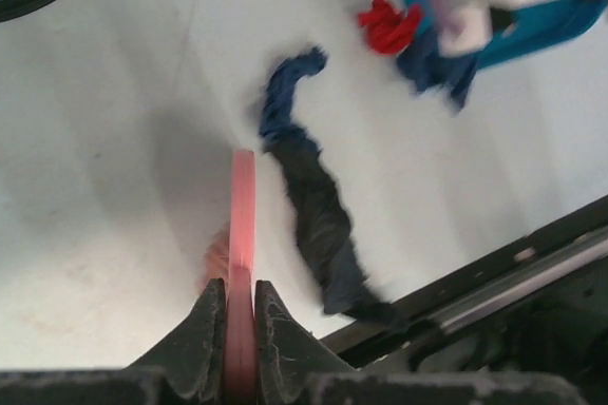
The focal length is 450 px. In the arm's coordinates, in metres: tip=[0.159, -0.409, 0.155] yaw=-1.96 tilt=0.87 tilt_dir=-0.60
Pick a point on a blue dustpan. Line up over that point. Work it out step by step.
Blue dustpan: pixel (554, 20)
Where the gripper would land: (196, 257)
Offset right in the picture ~ 0.227 m
Offset up in the picture ~ 0.150 m
Picture right, in the arm's axes = (cos(yaw), sin(yaw)) = (cos(-1.96), sin(-1.96)) = (-0.379, -0.925)
Picture up, in the arm's axes = (-sin(yaw), cos(yaw)) = (0.925, -0.379)
Move = offset right * picture right + offset up * picture up = 0.227 * (-0.379, -0.925) + 0.150 * (0.925, -0.379) = (0.053, -0.267) m
Goal = tip + move = (0.159, -0.409) + (0.053, -0.267) = (0.212, -0.676) m
Length of the move = sqrt(0.053**2 + (-0.267)**2) = 0.272 m
Already lined up (within 0.02 m)? 0.272 >= 0.02, so no
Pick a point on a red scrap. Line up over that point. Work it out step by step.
Red scrap: pixel (388, 25)
Where the gripper would land: (196, 257)
Offset right in the picture ~ 0.126 m
Offset up in the picture ~ 0.150 m
Picture right, in the arm's axes = (cos(yaw), sin(yaw)) = (cos(-1.96), sin(-1.96)) = (-0.379, -0.925)
Picture up, in the arm's axes = (-sin(yaw), cos(yaw)) = (0.925, -0.379)
Move = offset right * picture right + offset up * picture up = 0.126 * (-0.379, -0.925) + 0.150 * (0.925, -0.379) = (0.091, -0.173) m
Goal = tip + move = (0.159, -0.409) + (0.091, -0.173) = (0.250, -0.582) m
Length of the move = sqrt(0.091**2 + (-0.173)**2) = 0.195 m
Already lined up (within 0.02 m)? 0.195 >= 0.02, so no
